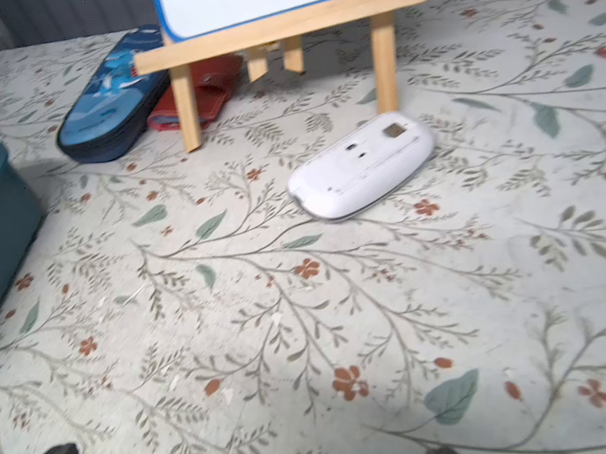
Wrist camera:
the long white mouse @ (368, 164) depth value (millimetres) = 251
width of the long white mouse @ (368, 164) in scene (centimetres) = 5.3
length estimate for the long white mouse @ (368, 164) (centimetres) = 10.7
